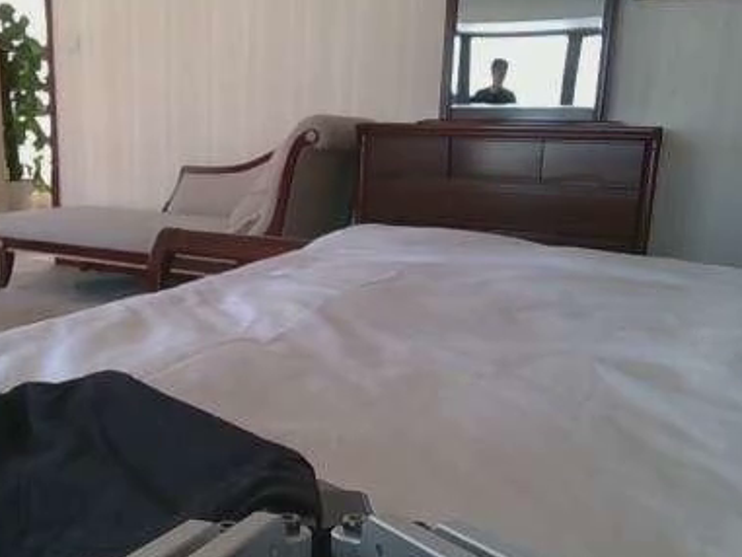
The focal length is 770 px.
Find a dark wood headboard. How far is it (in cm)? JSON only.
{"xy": [544, 182], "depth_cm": 290.2}
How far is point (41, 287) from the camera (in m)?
4.025
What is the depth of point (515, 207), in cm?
296.9
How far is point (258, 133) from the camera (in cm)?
395.7
